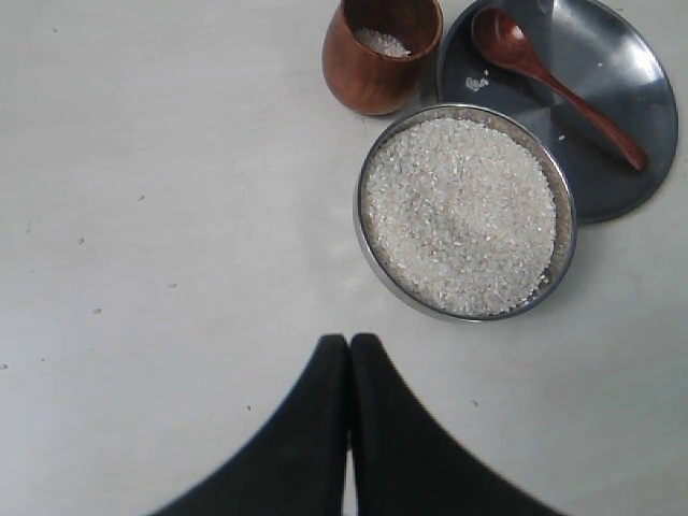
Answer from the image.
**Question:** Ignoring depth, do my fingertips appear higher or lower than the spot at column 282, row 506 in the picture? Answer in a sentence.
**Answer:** The fingertips are higher in the picture.

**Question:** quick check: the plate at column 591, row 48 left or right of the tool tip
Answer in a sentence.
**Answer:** With respect to the fingers, the plate at column 591, row 48 is located on the right.

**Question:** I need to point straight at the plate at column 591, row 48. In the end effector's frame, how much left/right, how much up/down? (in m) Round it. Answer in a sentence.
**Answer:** The sideways and vertical offset from the gripper's axis to the plate at column 591, row 48 is 0.20 meters right and 0.06 meters up.

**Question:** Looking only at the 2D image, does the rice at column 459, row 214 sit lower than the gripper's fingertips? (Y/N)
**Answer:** N.

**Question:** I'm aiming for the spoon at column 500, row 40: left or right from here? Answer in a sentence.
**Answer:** Relative to the end effector, the spoon at column 500, row 40 falls on the right.

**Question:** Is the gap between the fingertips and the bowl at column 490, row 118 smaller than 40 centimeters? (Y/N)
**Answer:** Y

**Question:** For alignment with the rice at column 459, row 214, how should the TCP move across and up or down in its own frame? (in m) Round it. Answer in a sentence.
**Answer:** In the gripper's frame, pointing the fingers straight at the rice at column 459, row 214 calls for a shift of 0.07 meters right and 0.03 meters down.

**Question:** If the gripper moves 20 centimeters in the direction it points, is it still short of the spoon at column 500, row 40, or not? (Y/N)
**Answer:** Y

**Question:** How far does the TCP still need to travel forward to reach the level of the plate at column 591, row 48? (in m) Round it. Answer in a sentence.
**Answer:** Counting only the direction the gripper points, the plate at column 591, row 48 is ahead of the jaw tips by 0.37 meters.

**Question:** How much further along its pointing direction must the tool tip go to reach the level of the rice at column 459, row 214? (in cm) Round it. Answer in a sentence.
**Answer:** Only counting the approach direction, the rice at column 459, row 214 is forward of the fingertip plane by 21 centimeters.

